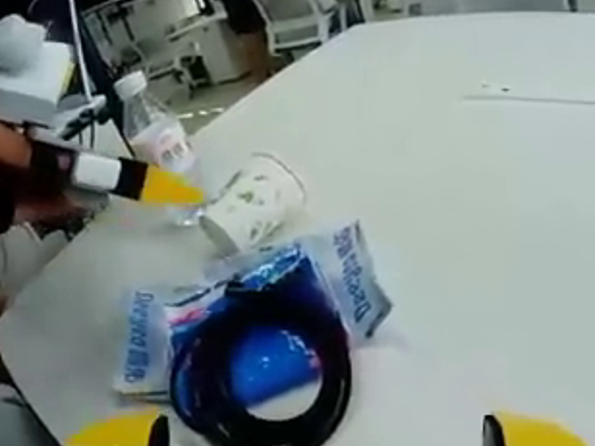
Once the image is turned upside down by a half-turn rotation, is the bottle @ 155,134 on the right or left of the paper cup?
Right.

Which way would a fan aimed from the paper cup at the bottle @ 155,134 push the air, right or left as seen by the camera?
Left.

